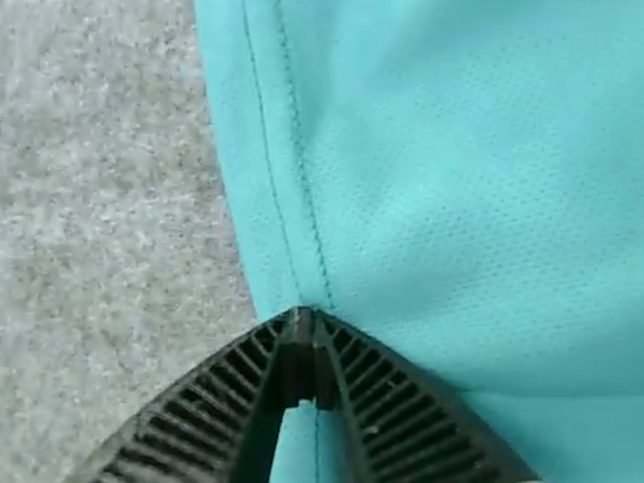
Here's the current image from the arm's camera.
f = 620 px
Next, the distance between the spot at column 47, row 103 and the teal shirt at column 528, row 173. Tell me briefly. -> About 11.8 centimetres.
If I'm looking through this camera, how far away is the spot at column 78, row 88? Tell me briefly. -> Estimated at 15.3 centimetres.
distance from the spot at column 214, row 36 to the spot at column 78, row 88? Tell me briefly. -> Straight line: 4.2 centimetres.
